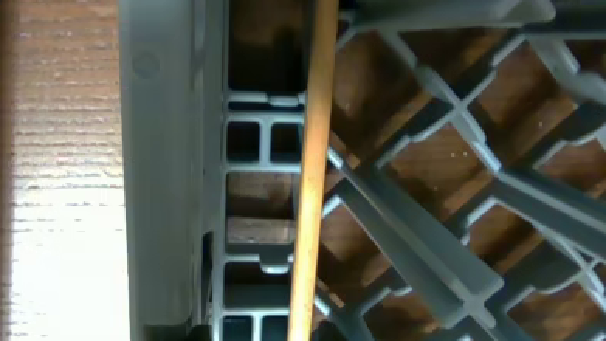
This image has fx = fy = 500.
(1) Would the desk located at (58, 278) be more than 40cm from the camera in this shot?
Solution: No.
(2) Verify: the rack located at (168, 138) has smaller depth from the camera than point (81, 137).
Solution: Yes.
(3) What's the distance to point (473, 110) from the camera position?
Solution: 18.0cm.
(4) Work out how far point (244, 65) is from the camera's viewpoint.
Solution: 16.3cm.
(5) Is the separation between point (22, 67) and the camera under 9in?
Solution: Yes.
